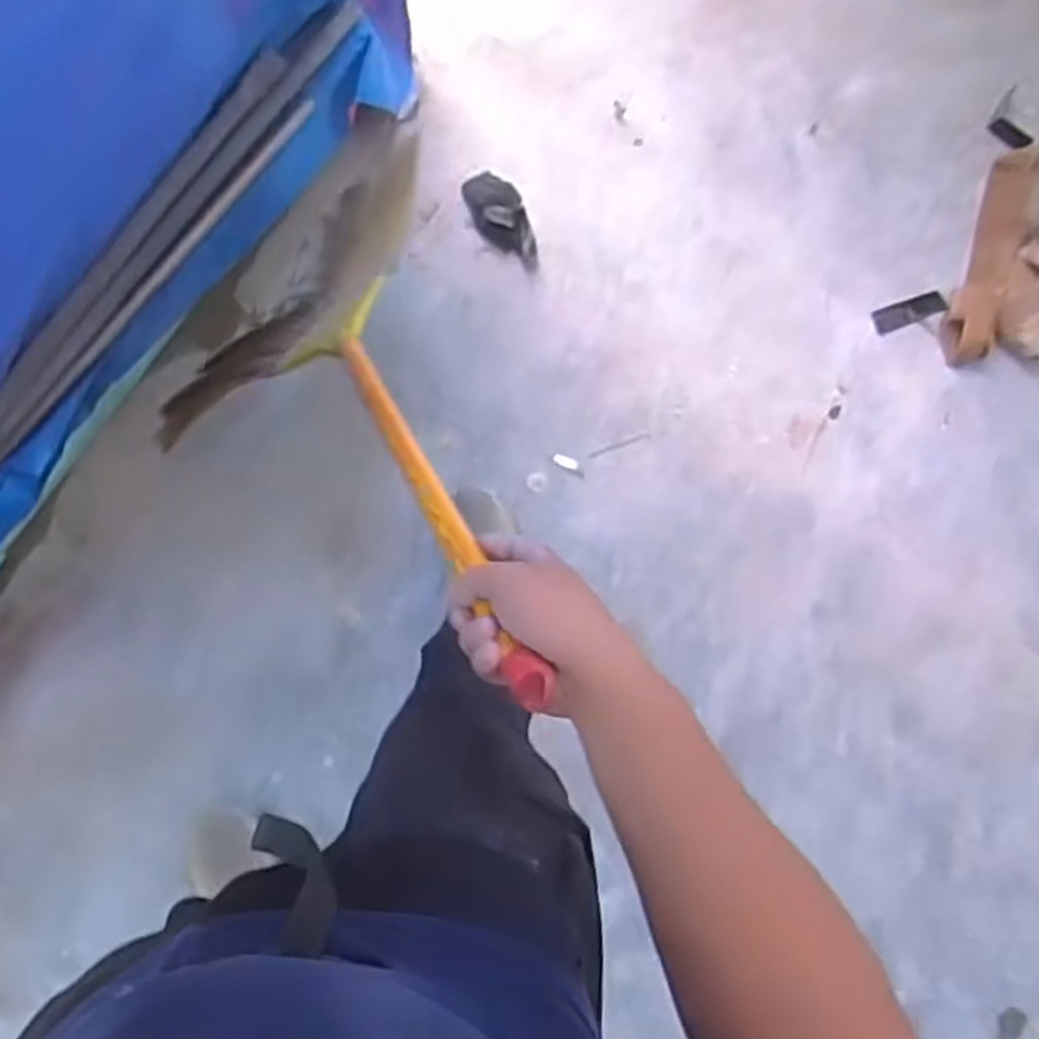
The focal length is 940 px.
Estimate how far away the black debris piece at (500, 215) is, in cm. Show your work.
Edges: (490, 172), (528, 271)
Real size ≈ 15.6 cm
Size in the image = sqrt((528 - 490)^2 + (271 - 172)^2) = 106 px
Distance from the camera = focal length * real size / size in the image = 940 * 15.6 / 106 = 138.3 cm
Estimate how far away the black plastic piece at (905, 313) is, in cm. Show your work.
Edges: (873, 325), (946, 299)
Real size ≈ 12.0 cm
Size in the image = sqrt((946 - 873)^2 + (325 - 299)^2) = 77 px
Distance from the camera = focal length * real size / size in the image = 940 * 12.0 / 77 = 146.5 cm
